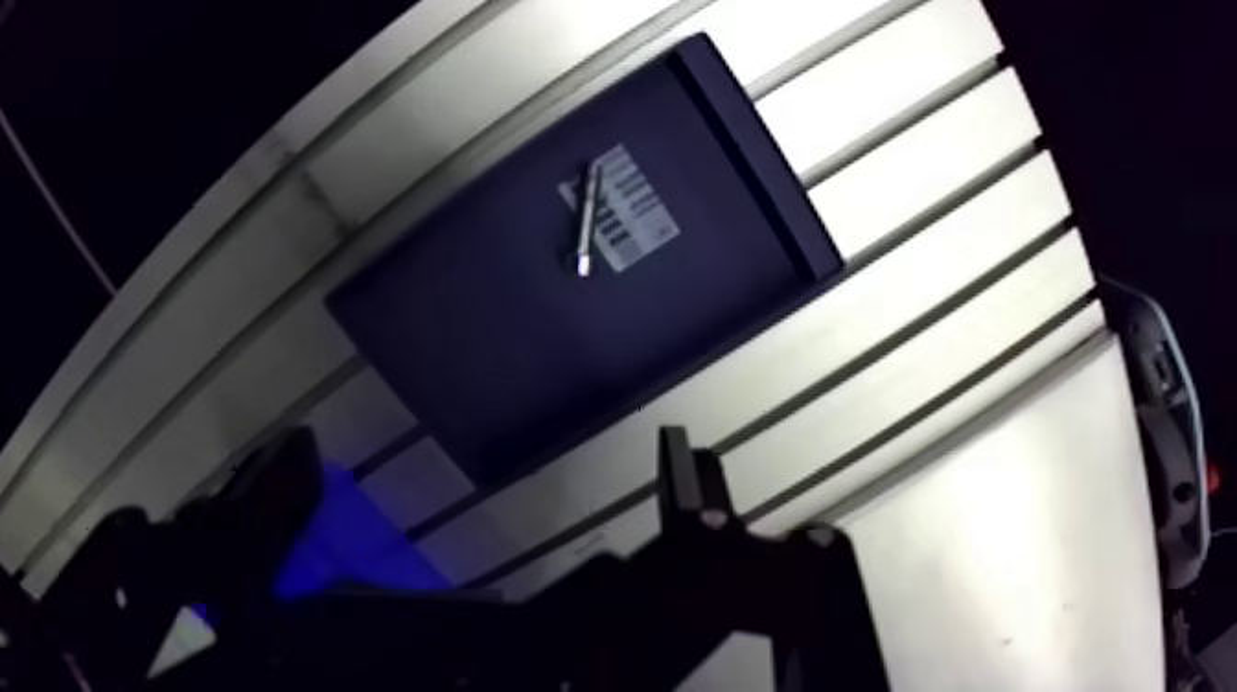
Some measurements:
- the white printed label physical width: 0.03 m.
